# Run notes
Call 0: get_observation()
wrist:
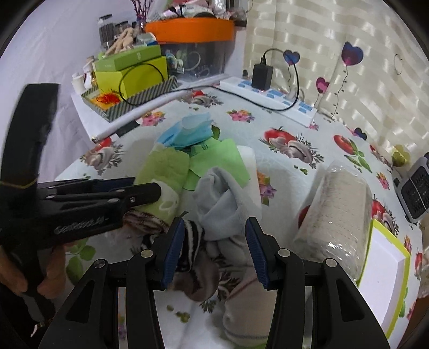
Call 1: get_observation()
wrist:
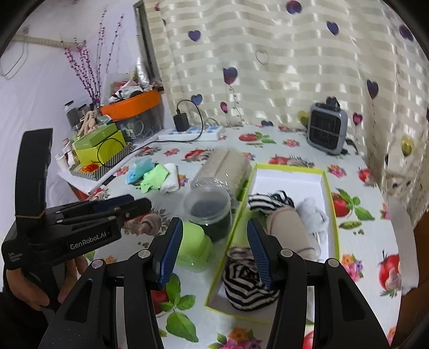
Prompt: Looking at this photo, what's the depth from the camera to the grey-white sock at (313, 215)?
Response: about 18.4cm

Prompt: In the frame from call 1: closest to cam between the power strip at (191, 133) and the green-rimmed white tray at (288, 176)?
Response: the green-rimmed white tray

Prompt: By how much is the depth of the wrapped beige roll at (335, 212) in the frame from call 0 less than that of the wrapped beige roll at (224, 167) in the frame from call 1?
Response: 16.2cm

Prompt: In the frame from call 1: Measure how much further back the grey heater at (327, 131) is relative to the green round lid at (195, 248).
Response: about 17.1cm

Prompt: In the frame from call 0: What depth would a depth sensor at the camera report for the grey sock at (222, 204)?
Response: about 13.5cm

